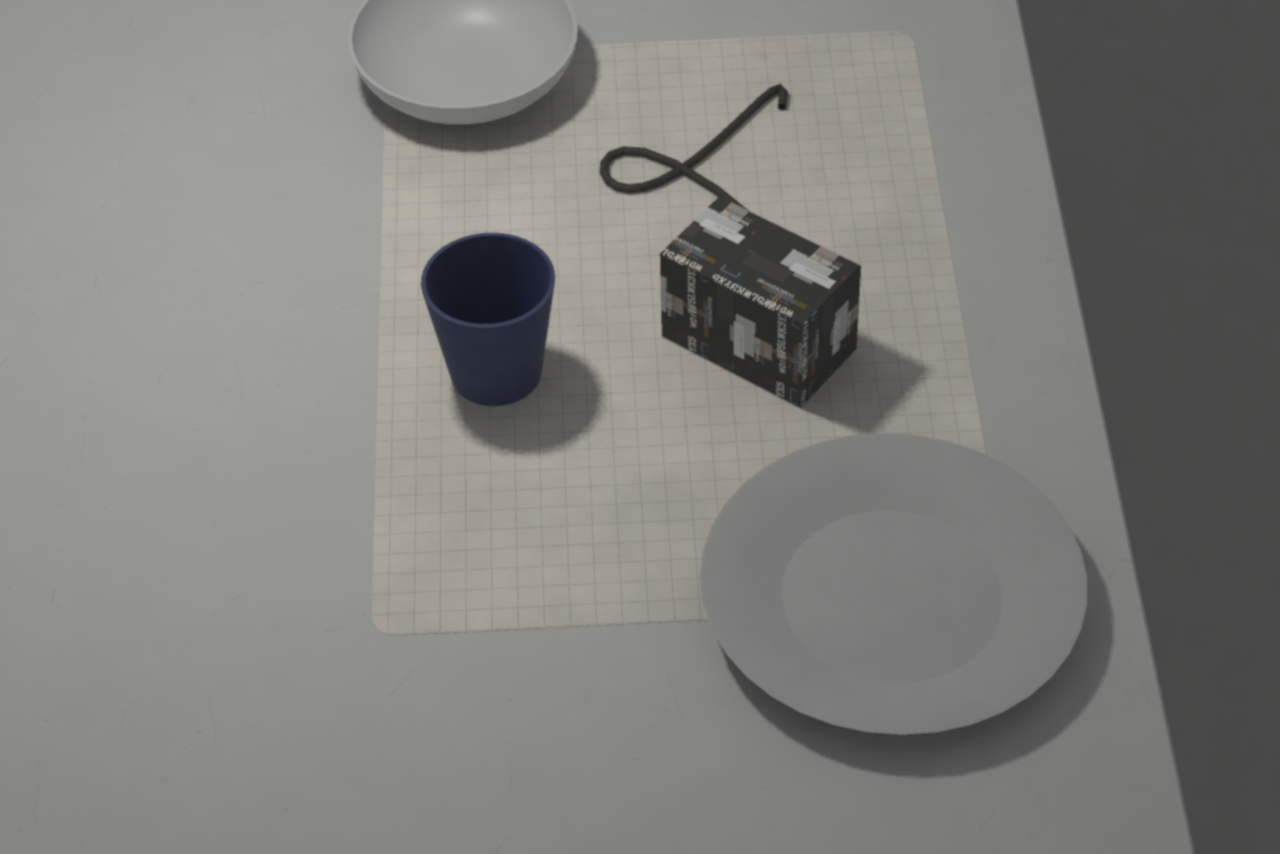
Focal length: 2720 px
Compute the depth of the cup at (491,295) in camera coordinates. Roughly is fine.

1.8 metres.

The bowl at (462,54) and the cup at (491,295): distance? Roughly is fine.

0.3 metres.

Is the plate at (893,583) nearer the camera than the bowl at (462,54), or is it the reverse?

The plate.

Which is nearer in depth, the point at (637,22) or the point at (928,449)?

The point at (928,449).

